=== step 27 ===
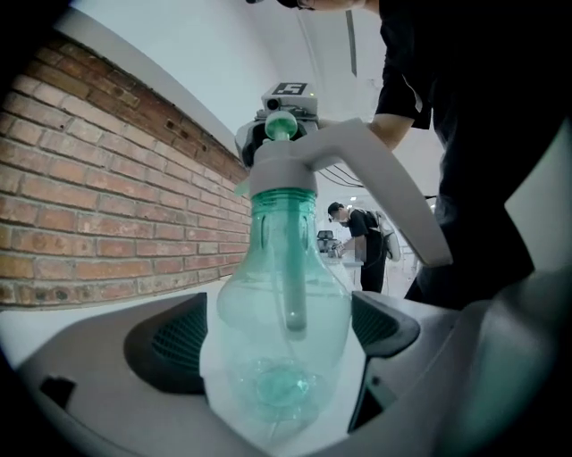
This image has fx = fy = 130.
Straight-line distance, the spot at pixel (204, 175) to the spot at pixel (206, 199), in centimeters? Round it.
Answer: About 11 cm apart.
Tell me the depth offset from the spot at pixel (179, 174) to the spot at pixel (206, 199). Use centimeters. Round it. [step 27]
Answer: The spot at pixel (206, 199) is 13 cm farther back.
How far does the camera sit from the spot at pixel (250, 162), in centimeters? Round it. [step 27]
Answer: Roughly 15 cm.
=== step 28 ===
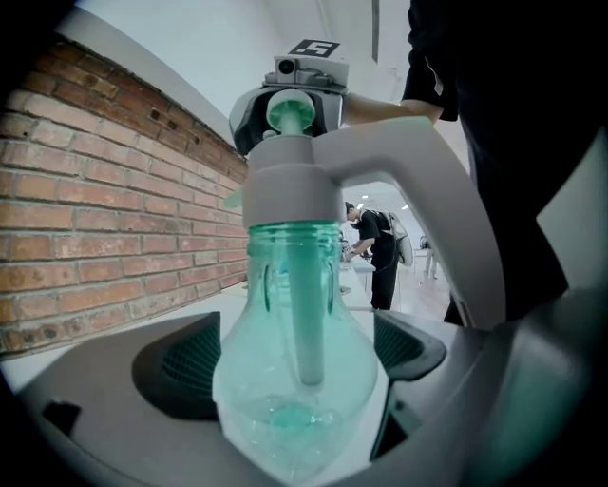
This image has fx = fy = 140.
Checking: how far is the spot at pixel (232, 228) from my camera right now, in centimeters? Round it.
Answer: Close to 67 cm.
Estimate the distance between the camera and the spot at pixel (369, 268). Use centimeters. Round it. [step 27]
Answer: The depth is 146 cm.
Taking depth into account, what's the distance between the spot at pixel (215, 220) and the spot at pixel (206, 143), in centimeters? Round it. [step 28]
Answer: Roughly 34 cm in a straight line.
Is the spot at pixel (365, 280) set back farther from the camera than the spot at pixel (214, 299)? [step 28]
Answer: yes
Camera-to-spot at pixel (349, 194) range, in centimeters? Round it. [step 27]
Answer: 350 cm.
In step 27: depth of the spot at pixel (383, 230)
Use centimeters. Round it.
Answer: Roughly 143 cm from the viewpoint.
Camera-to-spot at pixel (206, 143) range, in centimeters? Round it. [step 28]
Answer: It's 47 cm away.
